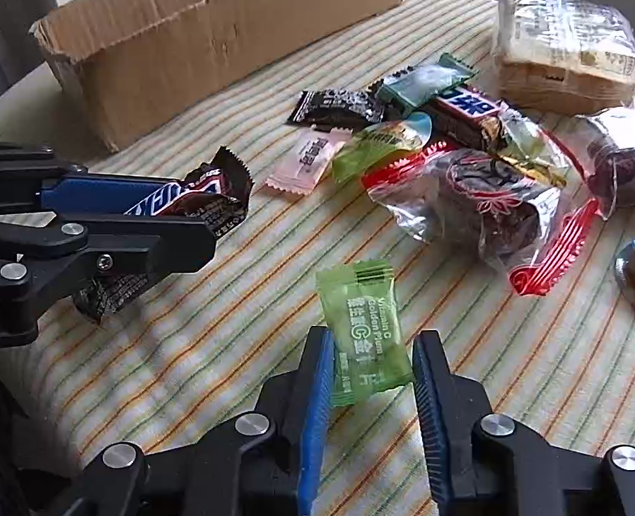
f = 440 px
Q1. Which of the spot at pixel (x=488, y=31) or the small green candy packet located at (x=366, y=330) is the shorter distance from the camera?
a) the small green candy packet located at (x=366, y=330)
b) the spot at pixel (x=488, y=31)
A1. a

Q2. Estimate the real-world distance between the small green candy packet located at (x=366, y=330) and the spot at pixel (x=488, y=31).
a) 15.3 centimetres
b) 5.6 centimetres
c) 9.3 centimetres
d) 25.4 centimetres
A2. d

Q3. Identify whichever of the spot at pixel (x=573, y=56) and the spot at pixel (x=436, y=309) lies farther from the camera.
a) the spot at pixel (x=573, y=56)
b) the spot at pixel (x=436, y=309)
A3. a

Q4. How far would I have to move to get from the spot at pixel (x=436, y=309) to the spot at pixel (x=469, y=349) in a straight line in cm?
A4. 1.9 centimetres

